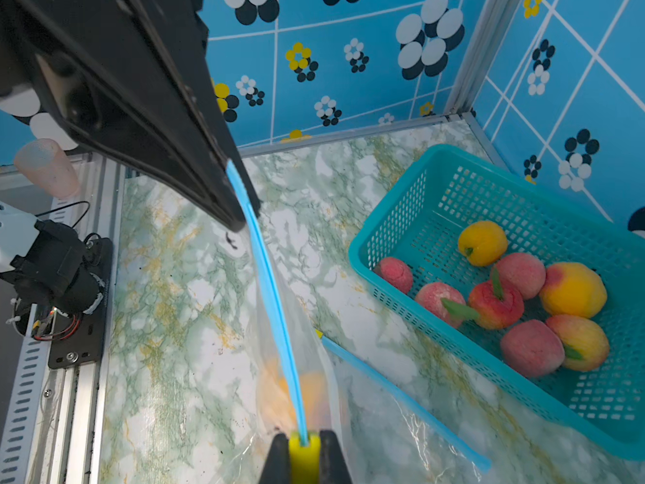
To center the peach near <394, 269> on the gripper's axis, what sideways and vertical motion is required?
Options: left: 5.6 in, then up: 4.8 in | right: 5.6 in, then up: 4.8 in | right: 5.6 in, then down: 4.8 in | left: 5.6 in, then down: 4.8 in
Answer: right: 5.6 in, then down: 4.8 in
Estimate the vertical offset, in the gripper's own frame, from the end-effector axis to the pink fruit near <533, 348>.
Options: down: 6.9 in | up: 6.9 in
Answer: down: 6.9 in
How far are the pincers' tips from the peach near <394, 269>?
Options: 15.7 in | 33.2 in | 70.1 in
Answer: 15.7 in
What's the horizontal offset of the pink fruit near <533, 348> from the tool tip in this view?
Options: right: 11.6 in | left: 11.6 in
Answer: right: 11.6 in
